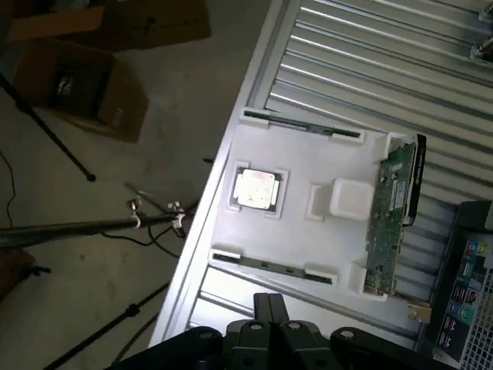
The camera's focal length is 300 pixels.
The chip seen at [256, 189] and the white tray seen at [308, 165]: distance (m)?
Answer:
~0.071 m.
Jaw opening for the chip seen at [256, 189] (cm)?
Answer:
~5.3 cm.
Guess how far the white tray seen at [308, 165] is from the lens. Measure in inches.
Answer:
~14.4 in.
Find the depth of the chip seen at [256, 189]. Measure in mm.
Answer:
~353 mm.
